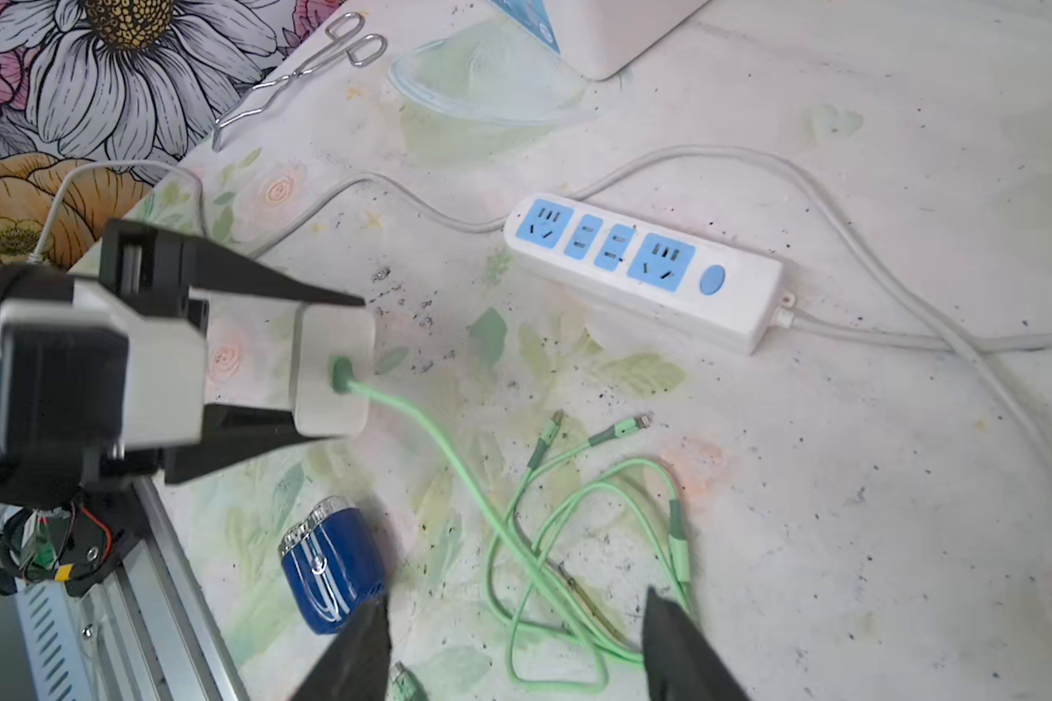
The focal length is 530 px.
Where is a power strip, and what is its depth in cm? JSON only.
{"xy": [707, 287], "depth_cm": 32.7}
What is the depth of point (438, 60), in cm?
56.1
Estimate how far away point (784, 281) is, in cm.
32.1
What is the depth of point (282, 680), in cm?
33.6
